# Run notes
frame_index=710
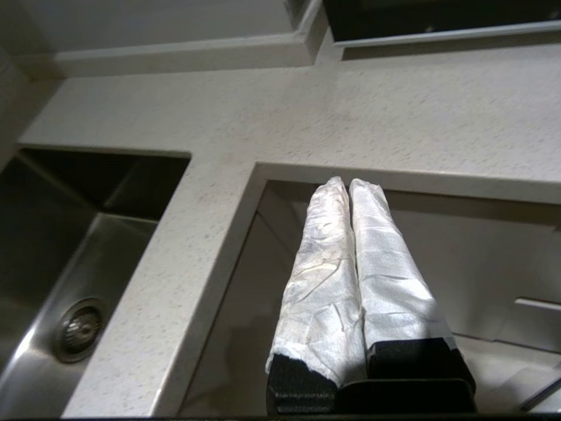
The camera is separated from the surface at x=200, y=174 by 507 mm.
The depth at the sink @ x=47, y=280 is 832 mm.
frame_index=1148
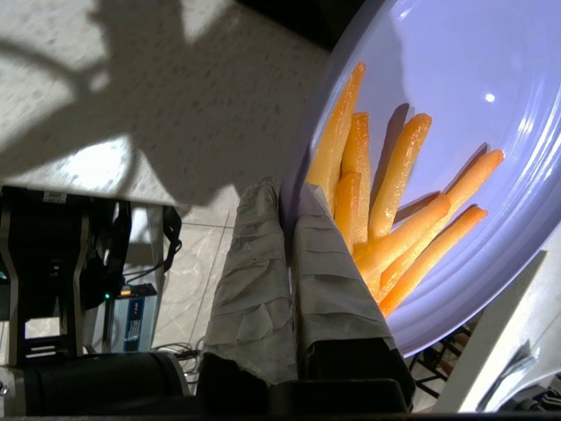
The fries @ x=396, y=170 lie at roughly 170 mm from the camera.
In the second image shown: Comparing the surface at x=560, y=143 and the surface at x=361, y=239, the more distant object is the surface at x=560, y=143.
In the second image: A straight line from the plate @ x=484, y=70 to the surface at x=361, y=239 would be 93 mm long.
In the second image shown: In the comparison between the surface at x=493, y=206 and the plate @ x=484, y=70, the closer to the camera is the plate @ x=484, y=70.
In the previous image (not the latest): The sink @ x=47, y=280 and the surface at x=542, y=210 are 900 mm apart.
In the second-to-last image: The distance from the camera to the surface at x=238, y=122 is 535 mm.
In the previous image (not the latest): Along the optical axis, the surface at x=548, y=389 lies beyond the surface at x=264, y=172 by 257 mm.
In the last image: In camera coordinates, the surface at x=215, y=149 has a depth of 197 mm.
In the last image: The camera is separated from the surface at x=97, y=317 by 829 mm.
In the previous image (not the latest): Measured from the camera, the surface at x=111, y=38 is 687 mm away.
